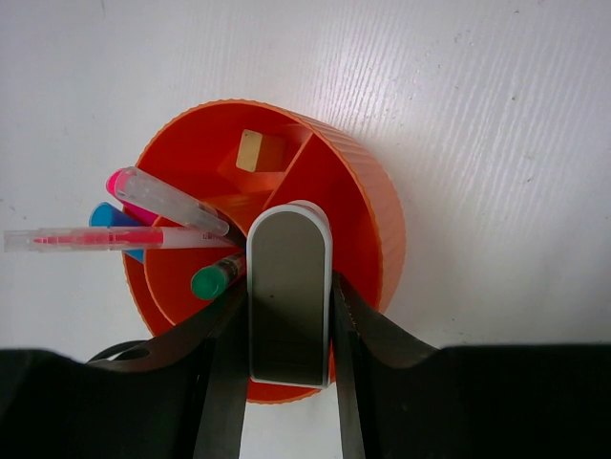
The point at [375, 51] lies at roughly 9 inches from the camera.
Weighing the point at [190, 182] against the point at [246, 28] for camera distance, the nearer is the point at [190, 182].
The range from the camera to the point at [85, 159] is 14 inches.
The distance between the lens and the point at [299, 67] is 10 inches.
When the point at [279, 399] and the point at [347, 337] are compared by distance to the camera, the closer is the point at [347, 337].
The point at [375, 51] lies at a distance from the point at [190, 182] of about 5 inches.
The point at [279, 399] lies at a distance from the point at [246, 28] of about 9 inches.
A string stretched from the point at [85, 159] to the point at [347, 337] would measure 14 inches.
